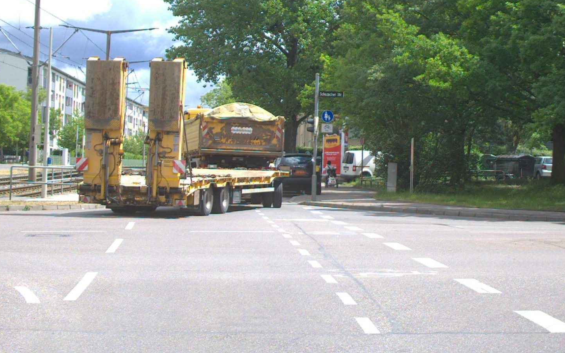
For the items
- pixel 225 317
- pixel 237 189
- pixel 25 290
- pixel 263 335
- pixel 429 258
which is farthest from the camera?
pixel 237 189

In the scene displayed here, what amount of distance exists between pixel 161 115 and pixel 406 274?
45.8 ft

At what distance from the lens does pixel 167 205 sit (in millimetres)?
29270

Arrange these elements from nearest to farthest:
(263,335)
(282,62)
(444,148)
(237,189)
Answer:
1. (263,335)
2. (237,189)
3. (444,148)
4. (282,62)

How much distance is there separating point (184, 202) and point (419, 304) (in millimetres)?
16998

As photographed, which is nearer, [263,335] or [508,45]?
[263,335]

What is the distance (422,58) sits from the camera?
42762mm

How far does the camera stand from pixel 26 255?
18.0 m

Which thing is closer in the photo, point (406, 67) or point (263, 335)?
point (263, 335)

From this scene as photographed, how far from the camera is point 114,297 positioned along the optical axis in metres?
13.0

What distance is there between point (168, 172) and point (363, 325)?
1818cm

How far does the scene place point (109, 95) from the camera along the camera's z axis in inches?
1154

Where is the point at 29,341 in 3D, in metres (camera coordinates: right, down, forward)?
(-1.89, 1.22, 9.98)

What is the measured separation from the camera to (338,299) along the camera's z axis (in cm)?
1305

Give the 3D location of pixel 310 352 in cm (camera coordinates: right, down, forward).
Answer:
(21, 127, 973)

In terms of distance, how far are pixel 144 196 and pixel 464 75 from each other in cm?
1478

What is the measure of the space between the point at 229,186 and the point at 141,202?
3070 mm

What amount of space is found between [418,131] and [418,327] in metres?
37.3

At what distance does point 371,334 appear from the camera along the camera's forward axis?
1066 centimetres

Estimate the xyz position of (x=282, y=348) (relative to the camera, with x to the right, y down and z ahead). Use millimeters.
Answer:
(4, 1259, 9893)

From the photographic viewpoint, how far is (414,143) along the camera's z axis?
4769 cm

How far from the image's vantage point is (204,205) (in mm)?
30551
